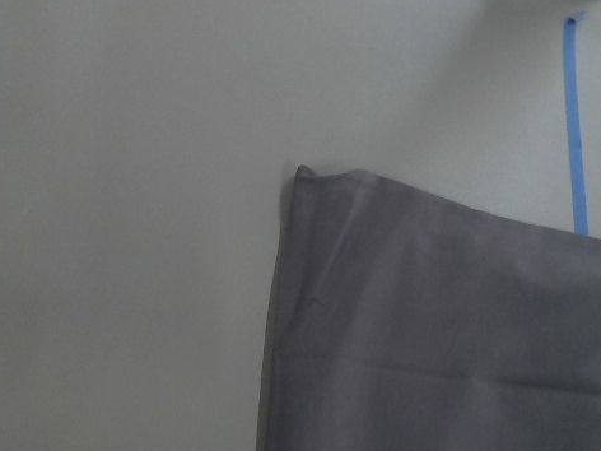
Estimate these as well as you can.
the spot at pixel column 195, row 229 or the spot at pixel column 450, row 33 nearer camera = spot at pixel column 195, row 229
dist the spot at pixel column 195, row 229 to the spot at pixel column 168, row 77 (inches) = 4
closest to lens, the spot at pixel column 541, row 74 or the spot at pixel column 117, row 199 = spot at pixel column 117, row 199
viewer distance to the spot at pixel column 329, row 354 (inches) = 12
